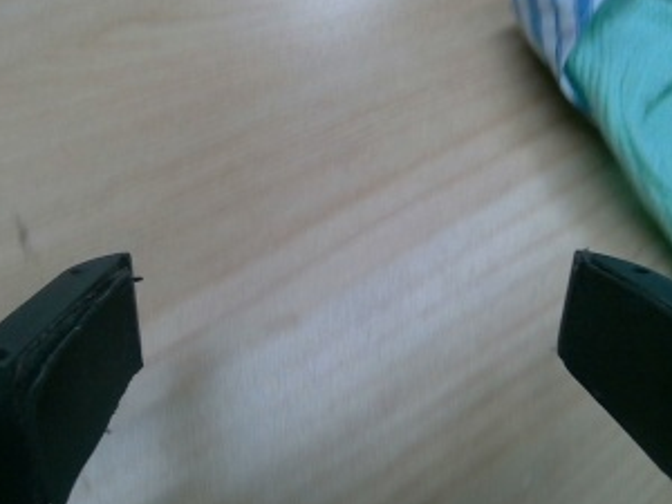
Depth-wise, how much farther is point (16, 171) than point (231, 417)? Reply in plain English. The gap is 0.024 metres.
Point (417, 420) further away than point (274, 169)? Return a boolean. False
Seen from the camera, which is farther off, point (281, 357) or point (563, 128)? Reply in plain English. It's point (563, 128).
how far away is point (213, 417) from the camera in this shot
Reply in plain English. It's about 0.118 metres away.
